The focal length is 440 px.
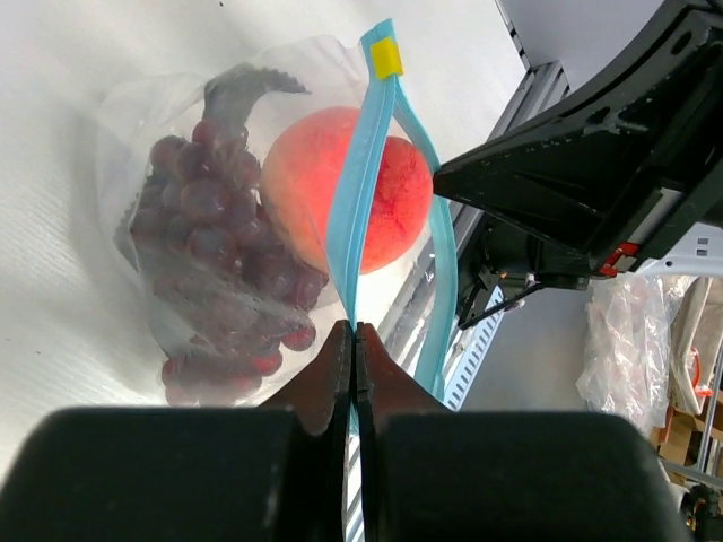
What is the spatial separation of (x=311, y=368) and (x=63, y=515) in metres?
0.071

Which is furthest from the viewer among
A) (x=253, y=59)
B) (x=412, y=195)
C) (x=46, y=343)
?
(x=253, y=59)

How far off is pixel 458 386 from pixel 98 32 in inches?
18.28

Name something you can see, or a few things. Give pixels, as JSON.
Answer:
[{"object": "zipper", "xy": [364, 168]}]

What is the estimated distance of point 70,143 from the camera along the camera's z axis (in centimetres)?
25.9

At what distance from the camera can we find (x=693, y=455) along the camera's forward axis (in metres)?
2.897

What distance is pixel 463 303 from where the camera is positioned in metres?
0.505

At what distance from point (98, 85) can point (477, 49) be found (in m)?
0.411

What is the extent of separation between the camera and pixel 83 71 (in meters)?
0.261

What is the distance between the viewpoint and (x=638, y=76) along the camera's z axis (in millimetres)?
166

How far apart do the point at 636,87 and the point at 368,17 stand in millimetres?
307

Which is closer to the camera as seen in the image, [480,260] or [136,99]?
[136,99]

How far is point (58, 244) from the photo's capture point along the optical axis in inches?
10.12

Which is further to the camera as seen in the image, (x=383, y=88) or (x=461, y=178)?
(x=461, y=178)

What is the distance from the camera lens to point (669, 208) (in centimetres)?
17.5

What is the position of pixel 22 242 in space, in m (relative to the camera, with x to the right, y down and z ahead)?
(-0.193, -0.019, 0.246)

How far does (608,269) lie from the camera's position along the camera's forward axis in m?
0.204

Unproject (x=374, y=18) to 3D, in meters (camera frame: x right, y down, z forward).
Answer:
(0.010, -0.239, 0.406)
